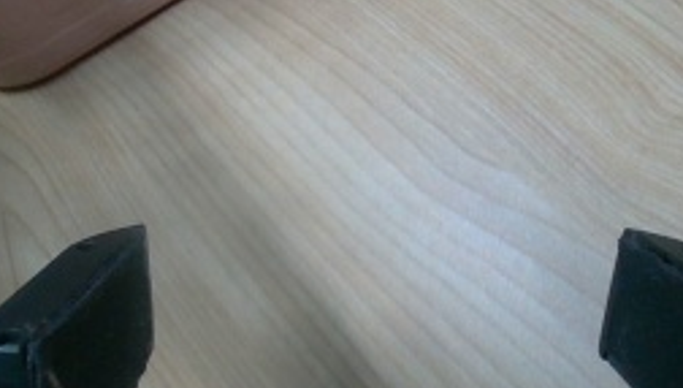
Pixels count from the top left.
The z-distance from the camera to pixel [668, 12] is 199 mm.
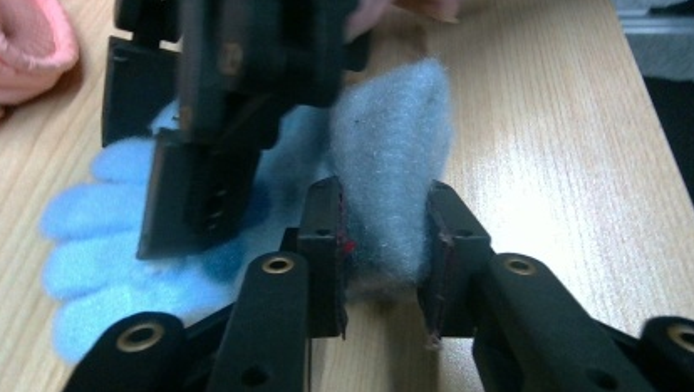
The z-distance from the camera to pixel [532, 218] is 114 mm.
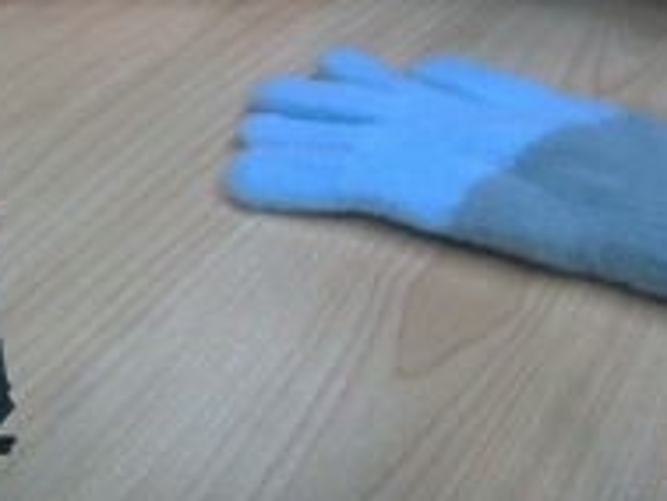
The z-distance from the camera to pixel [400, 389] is 154 mm.
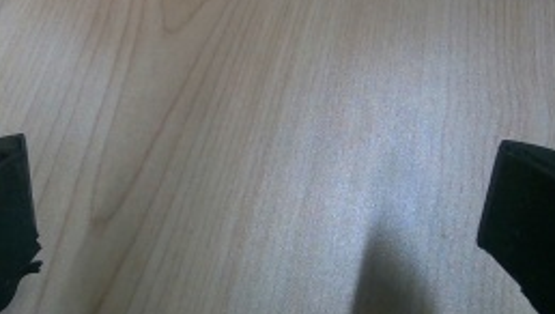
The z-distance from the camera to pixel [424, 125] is 134 mm.
